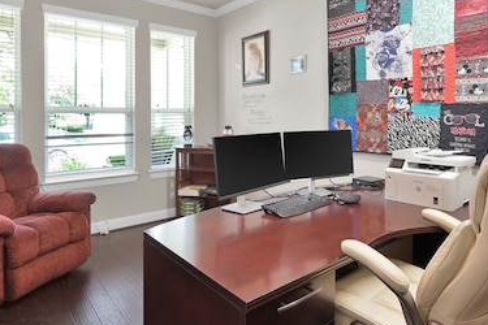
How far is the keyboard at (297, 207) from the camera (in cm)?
191.2
